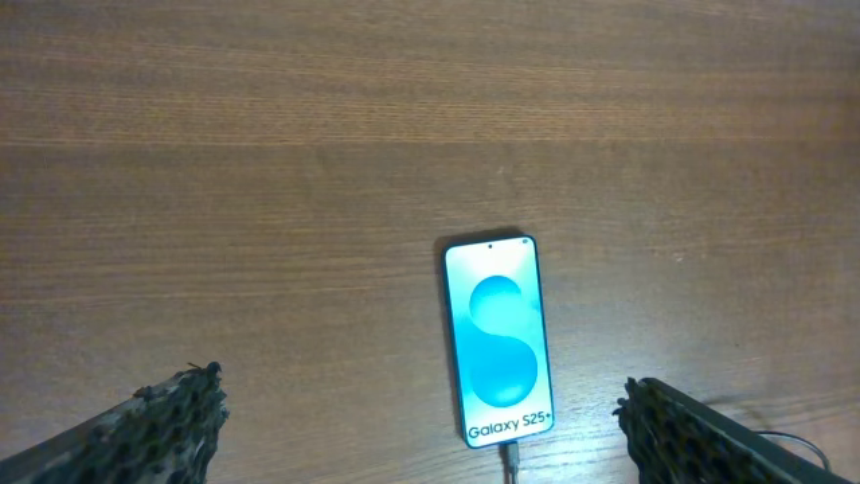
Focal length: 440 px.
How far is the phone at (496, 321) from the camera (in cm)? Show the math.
True span ≈ 15.4 cm
Edges: (487, 241), (511, 440)
Span in the image = √((511 − 487)² + (440 − 241)²) = 200 px
Depth = focal length × true span ÷ span in the image = 440 × 15.4 ÷ 200 = 33.9 cm
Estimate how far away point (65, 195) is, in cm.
27.3
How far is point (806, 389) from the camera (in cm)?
42.2
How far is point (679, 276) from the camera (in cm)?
38.5
